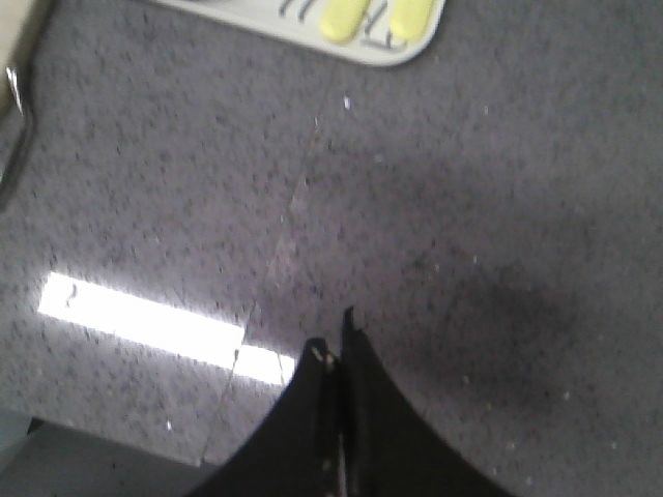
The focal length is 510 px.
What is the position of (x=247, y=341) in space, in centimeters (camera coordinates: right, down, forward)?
(-4.6, 5.9, 28.8)

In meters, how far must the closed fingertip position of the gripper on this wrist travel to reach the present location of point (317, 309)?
0.174

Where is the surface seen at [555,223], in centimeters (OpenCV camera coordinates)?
(13.3, -0.8, 30.0)

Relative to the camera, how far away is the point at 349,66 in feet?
0.995

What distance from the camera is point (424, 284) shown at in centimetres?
29.3

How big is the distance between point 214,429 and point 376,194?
0.160 m

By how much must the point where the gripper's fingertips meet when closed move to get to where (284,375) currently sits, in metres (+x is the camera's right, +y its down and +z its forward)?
(-0.028, 0.046, 0.171)

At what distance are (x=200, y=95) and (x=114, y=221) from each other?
0.088 m

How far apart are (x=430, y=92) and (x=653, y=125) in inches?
5.30

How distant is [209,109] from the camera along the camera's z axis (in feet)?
0.979

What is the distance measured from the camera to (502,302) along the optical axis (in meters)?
0.295

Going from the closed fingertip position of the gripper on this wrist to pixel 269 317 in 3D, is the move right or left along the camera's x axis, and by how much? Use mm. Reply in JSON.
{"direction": "left", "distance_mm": 36}

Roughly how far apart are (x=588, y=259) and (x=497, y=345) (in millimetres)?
73

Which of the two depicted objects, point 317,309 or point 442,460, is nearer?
point 442,460

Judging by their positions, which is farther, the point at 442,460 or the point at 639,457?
the point at 639,457

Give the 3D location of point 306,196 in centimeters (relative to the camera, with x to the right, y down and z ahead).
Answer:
(-1.3, -2.3, 29.5)

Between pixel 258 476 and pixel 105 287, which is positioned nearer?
pixel 258 476

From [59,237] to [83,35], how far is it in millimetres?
119

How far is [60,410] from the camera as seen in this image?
28.4cm

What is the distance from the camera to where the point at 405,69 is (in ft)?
1.001

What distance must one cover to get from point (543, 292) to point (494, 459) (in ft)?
0.320

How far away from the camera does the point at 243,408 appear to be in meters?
0.285

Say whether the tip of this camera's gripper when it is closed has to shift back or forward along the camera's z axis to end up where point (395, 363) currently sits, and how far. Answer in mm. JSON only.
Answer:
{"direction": "forward", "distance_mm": 173}

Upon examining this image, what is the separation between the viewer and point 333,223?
11.58 inches

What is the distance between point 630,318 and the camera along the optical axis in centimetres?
29.6
